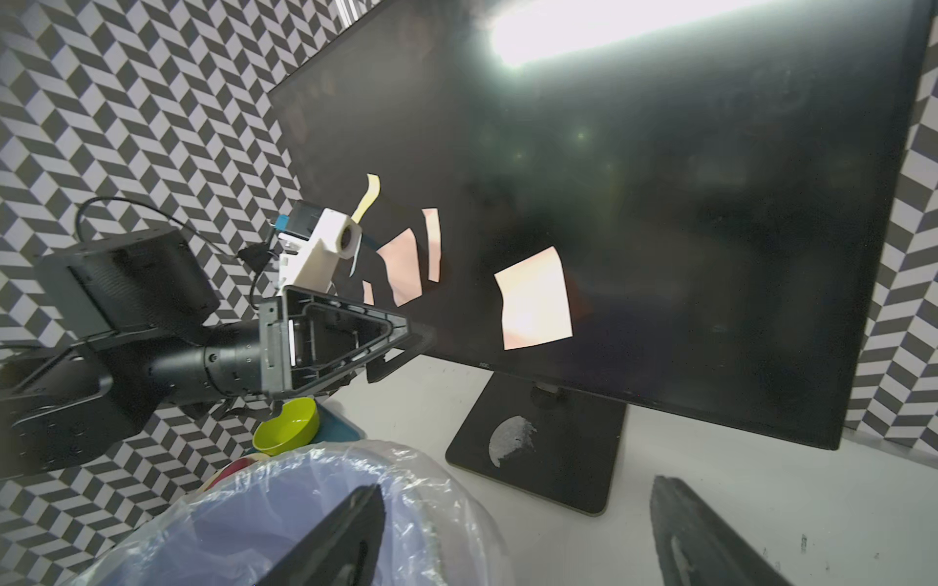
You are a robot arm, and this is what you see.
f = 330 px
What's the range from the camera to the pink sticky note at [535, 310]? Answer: 31.8 cm.
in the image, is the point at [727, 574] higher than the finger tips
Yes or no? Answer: No.
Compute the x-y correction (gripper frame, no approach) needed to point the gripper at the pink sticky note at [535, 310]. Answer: Right: 4.6 cm, then down: 6.1 cm.
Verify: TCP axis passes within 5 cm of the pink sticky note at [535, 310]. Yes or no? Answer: No.
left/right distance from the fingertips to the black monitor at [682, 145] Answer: Right: 11.9 cm.
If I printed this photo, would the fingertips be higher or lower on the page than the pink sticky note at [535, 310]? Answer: Lower.
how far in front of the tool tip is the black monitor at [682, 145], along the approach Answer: 16.4 cm.
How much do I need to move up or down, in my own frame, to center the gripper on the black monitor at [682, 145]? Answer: Up: 7.8 cm.
